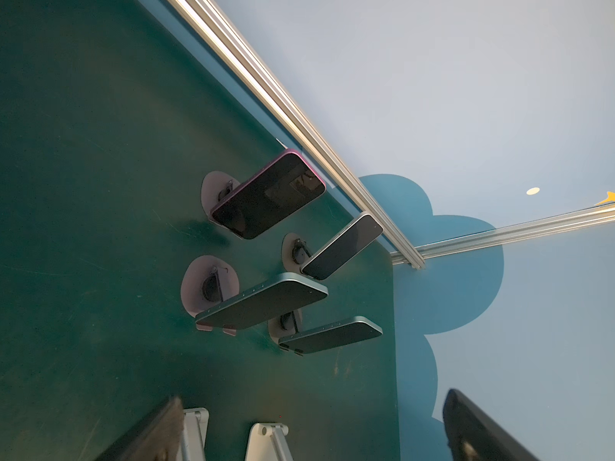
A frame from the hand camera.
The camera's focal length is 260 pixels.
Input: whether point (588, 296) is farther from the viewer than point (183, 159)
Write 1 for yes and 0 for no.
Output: 1
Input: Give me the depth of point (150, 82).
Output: 35.2 cm.
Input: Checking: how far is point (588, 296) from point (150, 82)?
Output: 95.8 cm.
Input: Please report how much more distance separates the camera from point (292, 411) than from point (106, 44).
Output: 7.5 cm.
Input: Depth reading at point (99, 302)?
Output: 25.1 cm.
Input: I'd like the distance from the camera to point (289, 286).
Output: 23.5 cm.
